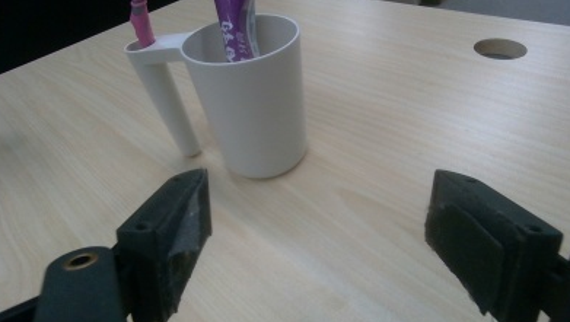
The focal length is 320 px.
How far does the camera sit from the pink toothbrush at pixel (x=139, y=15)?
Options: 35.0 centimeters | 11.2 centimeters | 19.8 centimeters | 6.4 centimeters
19.8 centimeters
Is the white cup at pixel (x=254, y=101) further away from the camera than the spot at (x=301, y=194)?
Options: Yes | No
No
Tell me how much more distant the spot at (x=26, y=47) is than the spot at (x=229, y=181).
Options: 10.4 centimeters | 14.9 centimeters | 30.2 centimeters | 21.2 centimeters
30.2 centimeters
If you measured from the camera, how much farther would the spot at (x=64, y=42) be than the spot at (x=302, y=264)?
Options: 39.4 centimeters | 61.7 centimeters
39.4 centimeters
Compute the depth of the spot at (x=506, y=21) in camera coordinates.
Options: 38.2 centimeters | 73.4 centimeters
38.2 centimeters
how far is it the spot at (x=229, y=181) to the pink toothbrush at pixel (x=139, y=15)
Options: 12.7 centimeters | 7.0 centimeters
12.7 centimeters
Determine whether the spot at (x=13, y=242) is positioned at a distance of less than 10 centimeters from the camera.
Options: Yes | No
No
